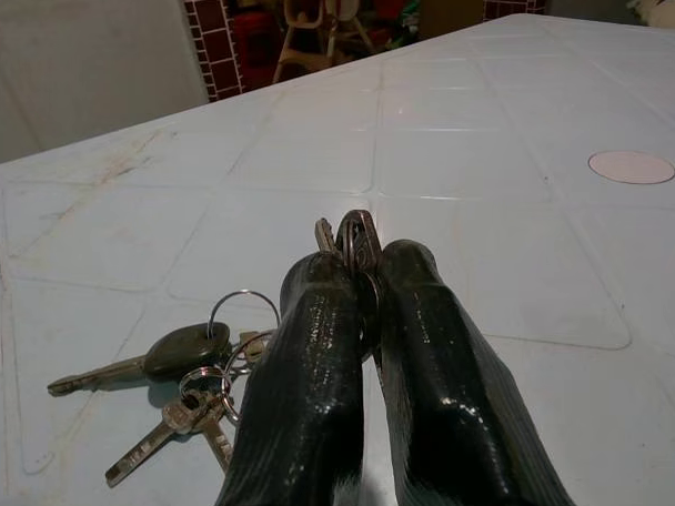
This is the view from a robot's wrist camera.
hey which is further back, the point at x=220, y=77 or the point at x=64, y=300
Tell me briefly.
The point at x=220, y=77 is more distant.
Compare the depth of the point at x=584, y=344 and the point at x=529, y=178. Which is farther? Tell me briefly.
The point at x=529, y=178 sits farther back.
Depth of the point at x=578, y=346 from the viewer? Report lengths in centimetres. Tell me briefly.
16.9 cm.
